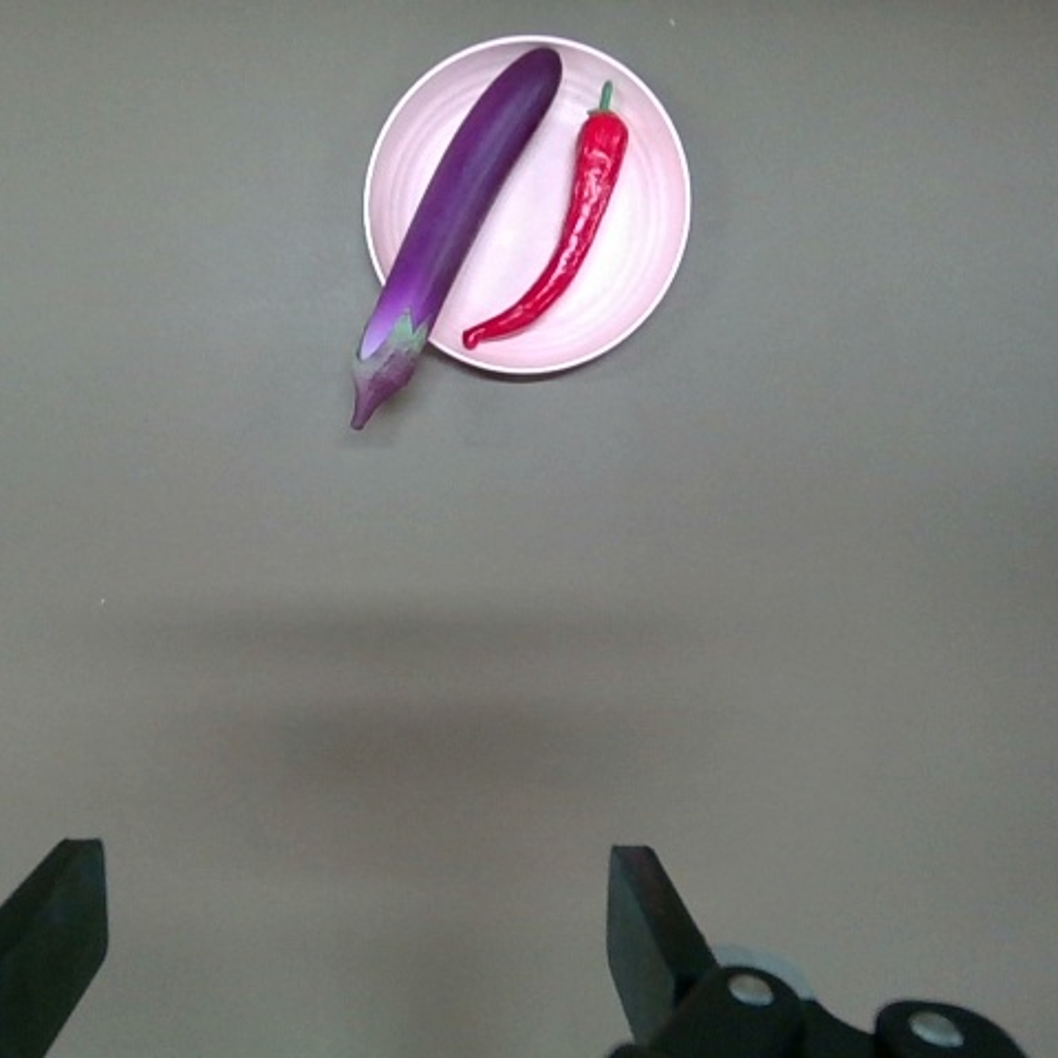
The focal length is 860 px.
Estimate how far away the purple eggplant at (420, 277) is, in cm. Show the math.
True span ≈ 23.6 cm
Edge pixels: (355, 406), (538, 48)
Span in pixels = √((538 − 355)² + (406 − 48)²) = 402 px
Depth = focal length × true span / span in pixels = 860 × 23.6 / 402 = 50.5 cm
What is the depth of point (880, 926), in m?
0.589
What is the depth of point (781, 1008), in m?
0.100
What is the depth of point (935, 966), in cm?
59.1
